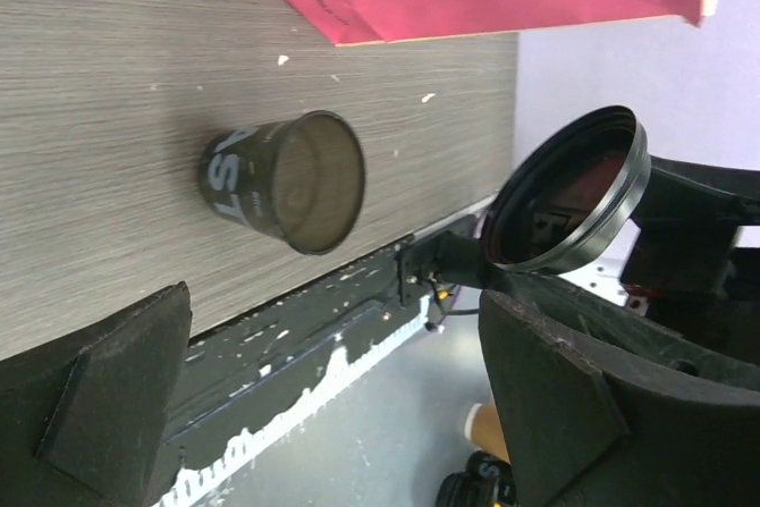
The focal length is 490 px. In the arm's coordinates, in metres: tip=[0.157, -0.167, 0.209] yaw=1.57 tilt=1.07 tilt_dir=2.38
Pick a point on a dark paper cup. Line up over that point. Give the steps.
Dark paper cup: pixel (269, 188)
Going straight down, the gripper lands at: (54, 229)
Offset right in the image ≈ 0.078 m
Offset up in the image ≈ 0.022 m
Image right, in the arm's axes = (cos(yaw), sin(yaw)) = (cos(1.57), sin(1.57)) = (0.001, 1.000)
Image up, in the arm's axes = (-sin(yaw), cos(yaw)) = (-1.000, 0.001)
Move = offset right × image right + offset up × image up = 0.078 × (0.001, 1.000) + 0.022 × (-1.000, 0.001) = (-0.022, 0.078) m
Target = tip + move = (0.157, -0.167) + (-0.022, 0.078) = (0.135, -0.089) m
Length of the move = √((-0.022)² + 0.078²) = 0.081 m
Lined up before moving (within 0.02 m)? 0.081 ≥ 0.02, so no
